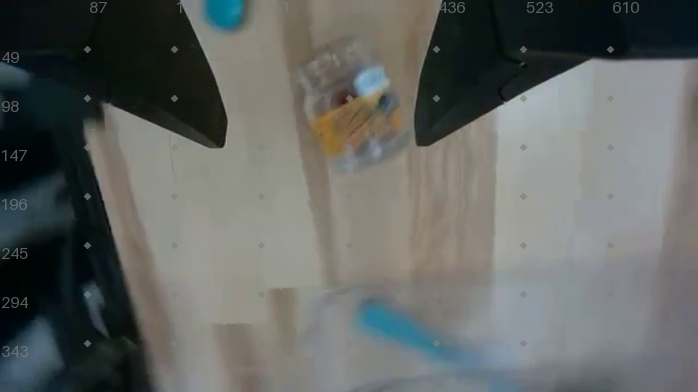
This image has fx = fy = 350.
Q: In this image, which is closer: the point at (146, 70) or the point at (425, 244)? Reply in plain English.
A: Weighing the point at (146, 70) against the point at (425, 244) for camera distance, the nearer is the point at (146, 70).
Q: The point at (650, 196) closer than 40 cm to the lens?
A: yep
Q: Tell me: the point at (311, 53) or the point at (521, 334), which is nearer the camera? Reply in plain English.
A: Between the point at (311, 53) and the point at (521, 334), the lens is nearest to the point at (311, 53).
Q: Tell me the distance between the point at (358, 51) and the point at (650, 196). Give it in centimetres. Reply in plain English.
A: A string stretched from the point at (358, 51) to the point at (650, 196) would measure 17.0 cm.
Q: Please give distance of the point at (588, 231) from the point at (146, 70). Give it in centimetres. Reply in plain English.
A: As the crow flies, the point at (588, 231) to the point at (146, 70) is 21.5 cm.
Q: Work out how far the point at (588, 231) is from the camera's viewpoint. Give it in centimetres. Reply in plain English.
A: The estimated depth of the point at (588, 231) from the camera is 19.1 cm.
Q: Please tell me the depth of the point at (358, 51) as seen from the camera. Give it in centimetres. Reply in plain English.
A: The distance from the camera to the point at (358, 51) is 17.8 cm.
